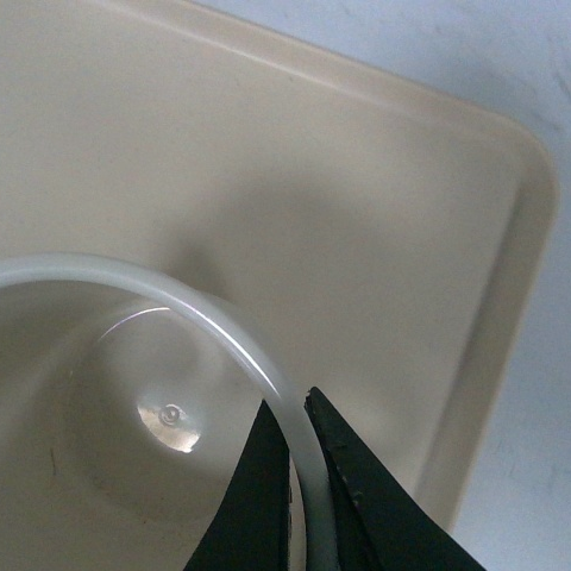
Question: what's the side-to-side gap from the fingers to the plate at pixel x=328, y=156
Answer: right 3.2 centimeters

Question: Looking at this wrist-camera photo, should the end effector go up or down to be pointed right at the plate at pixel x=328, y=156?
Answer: up

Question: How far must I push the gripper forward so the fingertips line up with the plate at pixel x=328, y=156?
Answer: 12.9 centimeters

